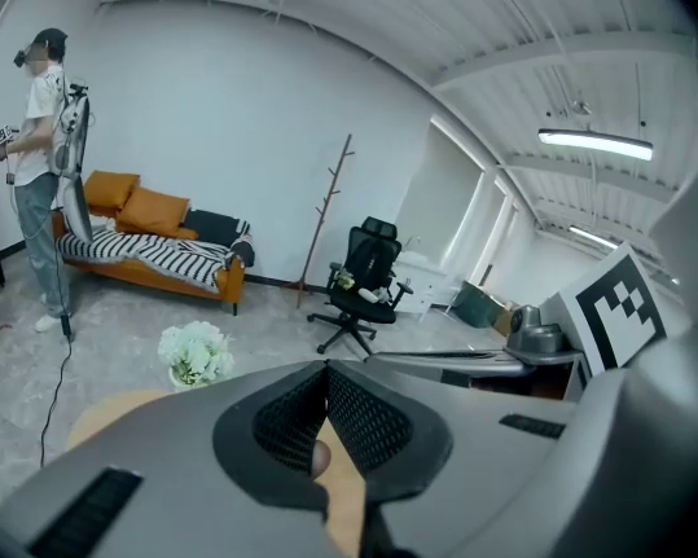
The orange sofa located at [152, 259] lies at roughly 37.1 inches from the camera.
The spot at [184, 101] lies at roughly 36.7 inches from the camera.
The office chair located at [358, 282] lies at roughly 66.9 inches from the camera.
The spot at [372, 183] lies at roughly 79.0 inches from the camera.
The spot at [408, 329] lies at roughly 93.1 inches from the camera.
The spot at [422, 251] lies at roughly 110.1 inches from the camera.
